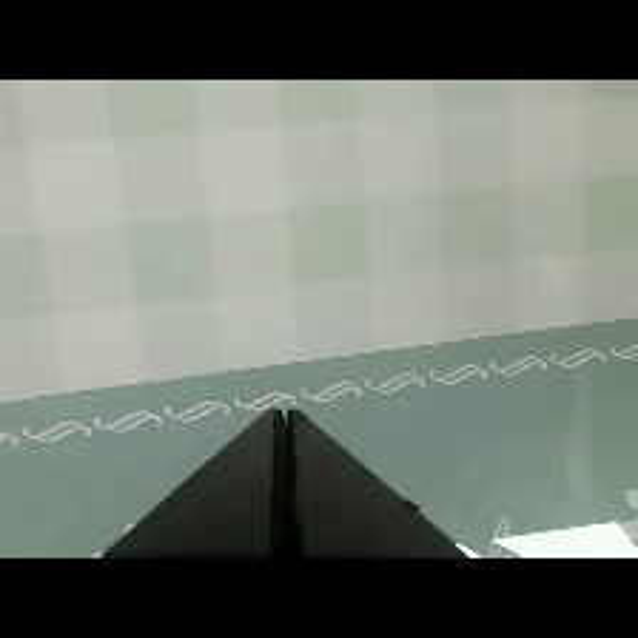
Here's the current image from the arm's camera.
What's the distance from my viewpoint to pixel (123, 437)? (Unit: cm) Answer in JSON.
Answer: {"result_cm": 34}
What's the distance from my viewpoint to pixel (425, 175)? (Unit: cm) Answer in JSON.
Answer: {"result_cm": 34}
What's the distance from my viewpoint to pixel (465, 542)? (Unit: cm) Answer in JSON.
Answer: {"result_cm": 39}
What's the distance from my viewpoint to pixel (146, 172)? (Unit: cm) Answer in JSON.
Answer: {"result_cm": 32}
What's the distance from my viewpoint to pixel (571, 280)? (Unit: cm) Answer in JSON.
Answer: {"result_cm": 37}
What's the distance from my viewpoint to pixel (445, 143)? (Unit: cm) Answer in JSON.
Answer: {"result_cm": 34}
